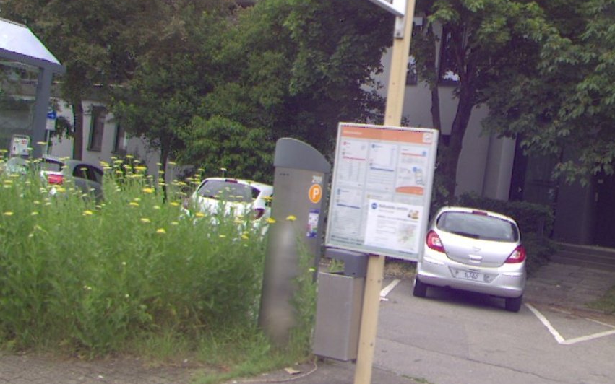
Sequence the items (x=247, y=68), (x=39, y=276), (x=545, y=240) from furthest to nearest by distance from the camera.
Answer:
1. (x=247, y=68)
2. (x=545, y=240)
3. (x=39, y=276)

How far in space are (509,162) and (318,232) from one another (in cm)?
1656

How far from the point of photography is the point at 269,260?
6.26 m

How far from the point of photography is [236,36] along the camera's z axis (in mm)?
19570

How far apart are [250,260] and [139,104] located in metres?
14.8

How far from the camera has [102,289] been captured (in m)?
5.49

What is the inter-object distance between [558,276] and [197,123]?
966 centimetres

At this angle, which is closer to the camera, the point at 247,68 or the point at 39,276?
the point at 39,276

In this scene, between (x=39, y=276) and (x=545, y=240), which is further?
(x=545, y=240)

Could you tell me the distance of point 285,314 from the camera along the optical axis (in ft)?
19.1

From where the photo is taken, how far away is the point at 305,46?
15784mm

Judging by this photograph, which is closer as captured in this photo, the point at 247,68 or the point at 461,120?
the point at 461,120

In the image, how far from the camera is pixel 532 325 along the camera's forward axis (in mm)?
9426

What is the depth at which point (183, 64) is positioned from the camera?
19.6m

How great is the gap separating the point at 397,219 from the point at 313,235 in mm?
1312

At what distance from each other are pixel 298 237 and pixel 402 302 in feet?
15.6

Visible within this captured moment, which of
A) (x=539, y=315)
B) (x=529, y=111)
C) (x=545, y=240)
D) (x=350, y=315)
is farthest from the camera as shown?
(x=545, y=240)

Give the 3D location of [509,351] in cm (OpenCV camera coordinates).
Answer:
(219, 168, 746)

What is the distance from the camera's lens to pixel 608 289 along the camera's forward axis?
1457 cm

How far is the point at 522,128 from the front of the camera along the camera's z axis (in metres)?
13.4

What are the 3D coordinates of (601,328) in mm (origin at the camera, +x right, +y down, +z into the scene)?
(4343, 1950, 9968)

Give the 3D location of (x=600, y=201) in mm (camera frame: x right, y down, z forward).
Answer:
(8784, 263, 20360)

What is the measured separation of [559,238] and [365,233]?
52.9 ft
